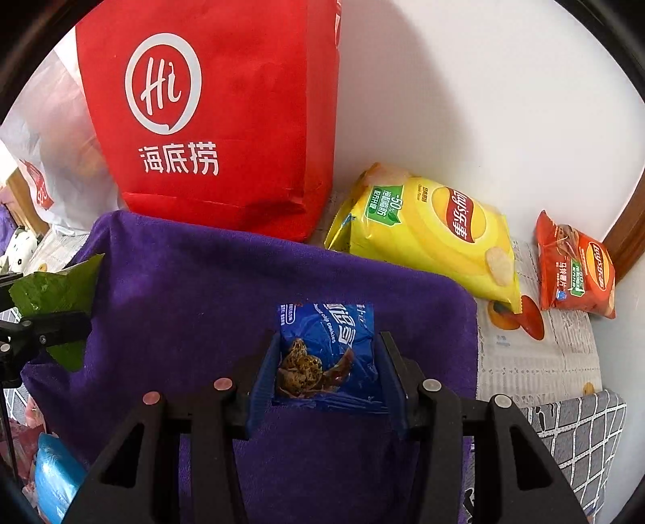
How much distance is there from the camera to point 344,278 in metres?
0.171

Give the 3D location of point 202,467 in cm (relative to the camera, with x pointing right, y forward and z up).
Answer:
(-3.0, 4.1, -4.7)

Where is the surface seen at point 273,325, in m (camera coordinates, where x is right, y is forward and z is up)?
(-0.037, 0.165, -0.035)

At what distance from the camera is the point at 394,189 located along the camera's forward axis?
7.85 inches

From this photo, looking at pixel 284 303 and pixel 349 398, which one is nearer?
pixel 349 398

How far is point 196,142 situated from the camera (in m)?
0.140

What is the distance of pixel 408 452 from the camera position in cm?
11.0

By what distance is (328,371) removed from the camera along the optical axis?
0.105m

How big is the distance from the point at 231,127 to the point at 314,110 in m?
0.053

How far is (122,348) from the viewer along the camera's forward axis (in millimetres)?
141

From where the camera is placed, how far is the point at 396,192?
19.8 centimetres

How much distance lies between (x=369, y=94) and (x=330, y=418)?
0.266m

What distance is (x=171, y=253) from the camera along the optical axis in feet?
0.611

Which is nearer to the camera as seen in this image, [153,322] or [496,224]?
[153,322]

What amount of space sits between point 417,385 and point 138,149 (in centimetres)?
25.8

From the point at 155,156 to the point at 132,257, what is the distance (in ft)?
0.328

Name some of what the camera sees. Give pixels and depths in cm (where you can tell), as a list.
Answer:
- red paper bag (218, 121): 12.6 cm
- printed tablecloth (536, 355)
- yellow chip bag (431, 238): 18.3 cm
- orange chip bag (577, 270)

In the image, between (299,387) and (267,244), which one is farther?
(267,244)
